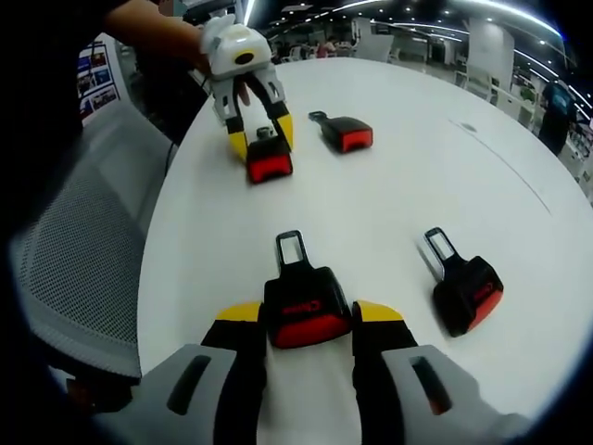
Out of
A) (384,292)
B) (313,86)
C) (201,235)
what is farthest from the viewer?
(313,86)

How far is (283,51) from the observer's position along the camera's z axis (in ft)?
12.005

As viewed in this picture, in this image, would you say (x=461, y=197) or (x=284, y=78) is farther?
(x=284, y=78)

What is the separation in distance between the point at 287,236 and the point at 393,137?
239 mm

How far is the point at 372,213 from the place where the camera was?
0.180m

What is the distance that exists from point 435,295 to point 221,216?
0.217 metres

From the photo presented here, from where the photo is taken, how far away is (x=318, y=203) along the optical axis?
0.197 meters

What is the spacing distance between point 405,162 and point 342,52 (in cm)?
512.6

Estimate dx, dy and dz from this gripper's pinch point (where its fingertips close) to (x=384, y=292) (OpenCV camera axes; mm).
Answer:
(57, -7, 5)

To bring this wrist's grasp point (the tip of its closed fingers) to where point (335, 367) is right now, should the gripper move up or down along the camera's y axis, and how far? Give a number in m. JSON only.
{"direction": "down", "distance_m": 0.036}

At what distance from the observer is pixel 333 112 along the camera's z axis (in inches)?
14.15

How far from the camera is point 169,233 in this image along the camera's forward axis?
0.650 feet

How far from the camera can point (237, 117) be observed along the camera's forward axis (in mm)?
219

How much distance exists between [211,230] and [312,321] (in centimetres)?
14.4

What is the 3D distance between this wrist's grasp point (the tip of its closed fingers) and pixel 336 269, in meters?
0.039

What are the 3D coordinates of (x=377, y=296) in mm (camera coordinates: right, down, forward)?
(55, 57, 129)

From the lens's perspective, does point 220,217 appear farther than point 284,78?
No

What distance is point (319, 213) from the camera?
188 mm

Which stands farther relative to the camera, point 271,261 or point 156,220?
point 156,220

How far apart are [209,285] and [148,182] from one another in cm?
28.1

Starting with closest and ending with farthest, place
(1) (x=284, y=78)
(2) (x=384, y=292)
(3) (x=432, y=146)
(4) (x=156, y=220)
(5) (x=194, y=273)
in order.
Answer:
(2) (x=384, y=292) < (5) (x=194, y=273) < (4) (x=156, y=220) < (3) (x=432, y=146) < (1) (x=284, y=78)

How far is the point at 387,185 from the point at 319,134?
15.3 cm

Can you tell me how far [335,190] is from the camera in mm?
206

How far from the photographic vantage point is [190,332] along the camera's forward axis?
0.123m

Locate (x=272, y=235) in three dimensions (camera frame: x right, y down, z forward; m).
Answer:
(-0.027, 0.015, 0.178)

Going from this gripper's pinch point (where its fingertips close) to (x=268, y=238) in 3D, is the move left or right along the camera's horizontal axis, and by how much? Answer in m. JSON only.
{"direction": "left", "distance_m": 0.036}

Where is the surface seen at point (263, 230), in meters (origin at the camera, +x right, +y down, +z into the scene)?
(-0.037, 0.011, 0.183)
